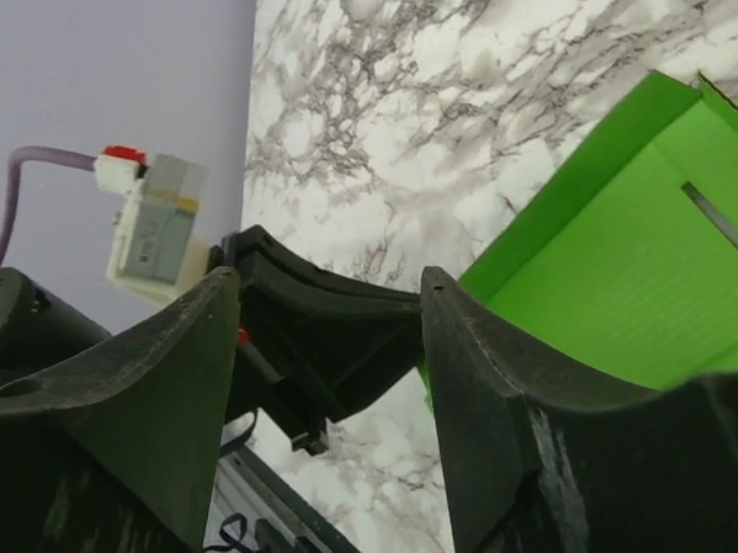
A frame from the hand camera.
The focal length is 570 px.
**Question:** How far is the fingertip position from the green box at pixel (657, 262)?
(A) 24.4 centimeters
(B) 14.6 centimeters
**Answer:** B

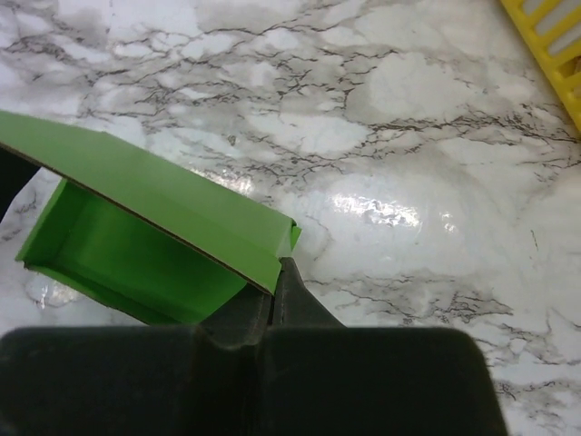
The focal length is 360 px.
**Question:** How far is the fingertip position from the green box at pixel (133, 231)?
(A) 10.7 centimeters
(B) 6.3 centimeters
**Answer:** A

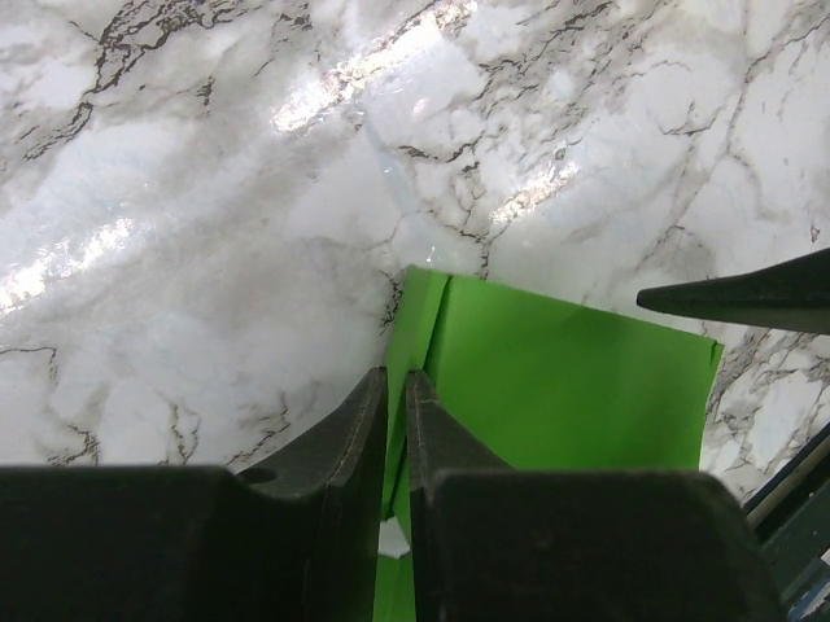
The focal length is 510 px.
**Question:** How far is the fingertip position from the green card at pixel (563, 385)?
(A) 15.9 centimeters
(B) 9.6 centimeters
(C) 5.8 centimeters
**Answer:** C

